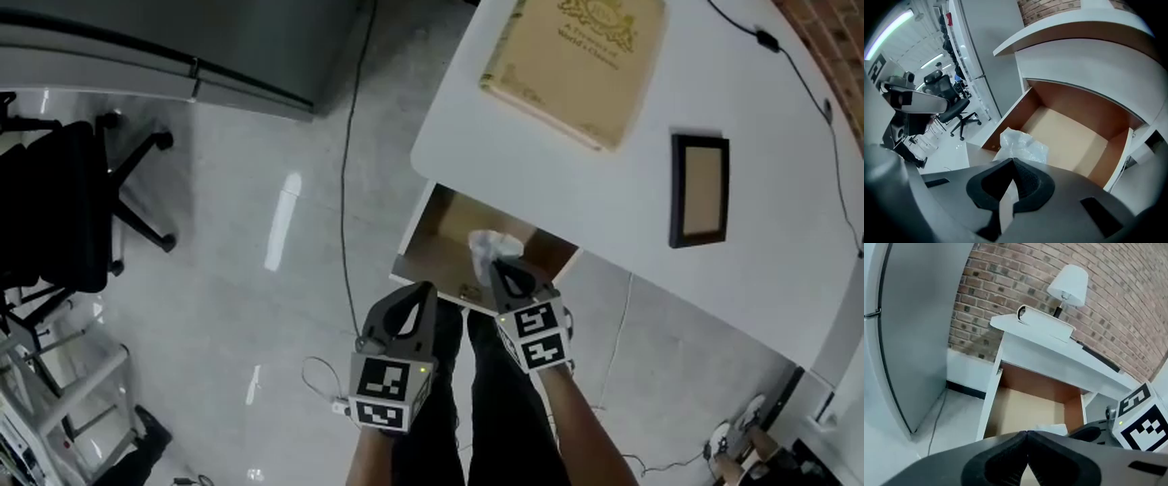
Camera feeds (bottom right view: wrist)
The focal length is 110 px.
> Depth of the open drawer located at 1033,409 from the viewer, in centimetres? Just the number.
37
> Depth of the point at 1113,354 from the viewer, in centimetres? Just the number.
82
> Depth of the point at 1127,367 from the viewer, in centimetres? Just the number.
87
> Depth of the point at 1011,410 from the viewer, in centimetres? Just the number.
35
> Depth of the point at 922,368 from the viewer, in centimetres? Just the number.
53
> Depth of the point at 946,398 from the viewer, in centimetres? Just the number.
83
